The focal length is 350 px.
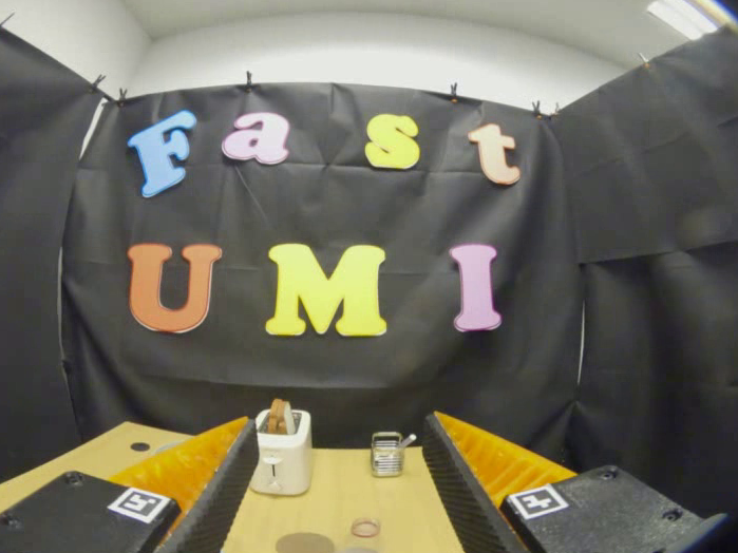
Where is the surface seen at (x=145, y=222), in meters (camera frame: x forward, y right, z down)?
(0.955, -0.728, -0.212)

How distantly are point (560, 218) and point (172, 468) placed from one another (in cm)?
134.4

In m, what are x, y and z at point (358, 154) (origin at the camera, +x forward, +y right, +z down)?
(1.078, -0.028, -0.461)

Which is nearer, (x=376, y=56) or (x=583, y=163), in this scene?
(x=583, y=163)

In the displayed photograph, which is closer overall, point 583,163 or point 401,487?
point 401,487

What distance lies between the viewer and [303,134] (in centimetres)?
107.0

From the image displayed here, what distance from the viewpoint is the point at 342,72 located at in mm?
1196

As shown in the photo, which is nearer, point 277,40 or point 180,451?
point 180,451

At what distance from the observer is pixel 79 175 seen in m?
0.882

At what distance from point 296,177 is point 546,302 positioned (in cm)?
95.0

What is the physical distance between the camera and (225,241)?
0.981 m

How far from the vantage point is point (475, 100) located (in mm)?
1202

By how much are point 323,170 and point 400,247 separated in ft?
1.224

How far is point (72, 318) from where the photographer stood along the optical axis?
2.768ft

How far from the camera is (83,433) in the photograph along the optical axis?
0.776m

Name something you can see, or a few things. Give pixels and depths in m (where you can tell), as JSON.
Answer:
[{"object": "flat round grey coaster", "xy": [304, 548]}, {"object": "white toaster", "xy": [282, 457], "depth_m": 0.558}, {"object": "small metal rack", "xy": [386, 453], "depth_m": 0.677}]

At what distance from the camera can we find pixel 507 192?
1128mm

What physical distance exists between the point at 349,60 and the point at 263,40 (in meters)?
0.461
